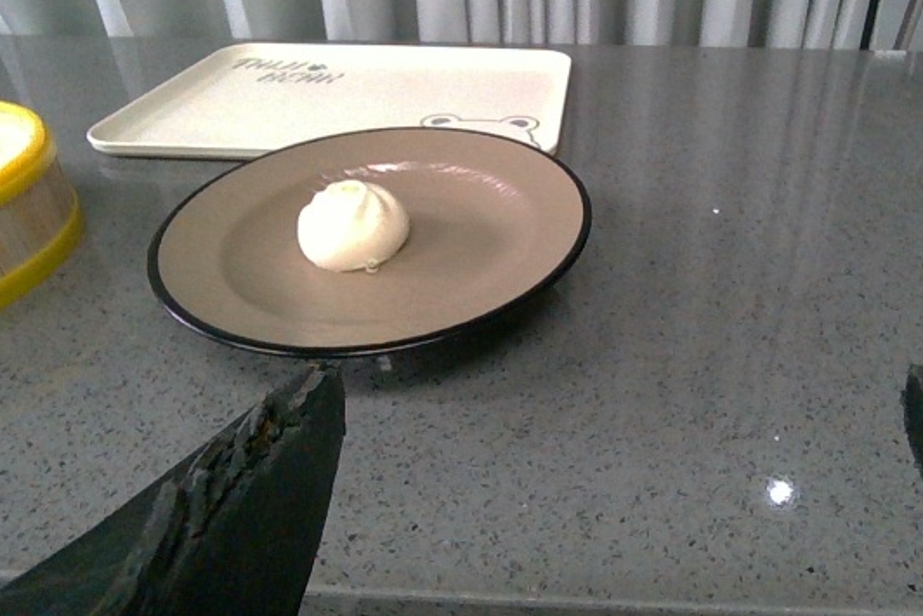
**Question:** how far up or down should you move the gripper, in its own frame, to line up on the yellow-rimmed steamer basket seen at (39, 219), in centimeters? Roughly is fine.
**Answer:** The gripper should go 12 centimeters down.

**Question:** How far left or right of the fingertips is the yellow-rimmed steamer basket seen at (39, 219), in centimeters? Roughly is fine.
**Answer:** 30 centimeters to the left or so.

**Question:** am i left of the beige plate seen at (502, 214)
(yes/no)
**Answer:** No.

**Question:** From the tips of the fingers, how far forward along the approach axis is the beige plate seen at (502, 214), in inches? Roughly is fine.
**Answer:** About 11 inches, forward only.

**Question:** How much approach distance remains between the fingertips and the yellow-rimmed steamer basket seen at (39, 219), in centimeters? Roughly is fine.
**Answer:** 27 centimeters ahead.

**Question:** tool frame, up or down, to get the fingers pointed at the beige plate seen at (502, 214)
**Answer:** The gripper should go down.

